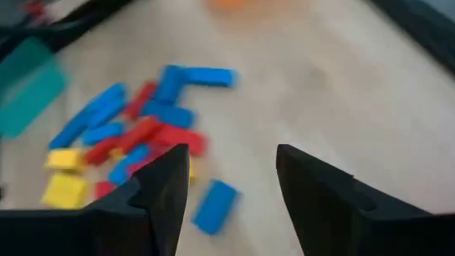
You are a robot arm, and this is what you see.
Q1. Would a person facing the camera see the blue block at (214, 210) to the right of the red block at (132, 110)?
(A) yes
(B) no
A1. (B) no

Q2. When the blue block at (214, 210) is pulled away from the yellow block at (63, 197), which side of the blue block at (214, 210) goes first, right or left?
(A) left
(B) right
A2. (B) right

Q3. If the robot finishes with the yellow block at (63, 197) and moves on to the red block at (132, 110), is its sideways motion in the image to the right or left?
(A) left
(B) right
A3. (B) right

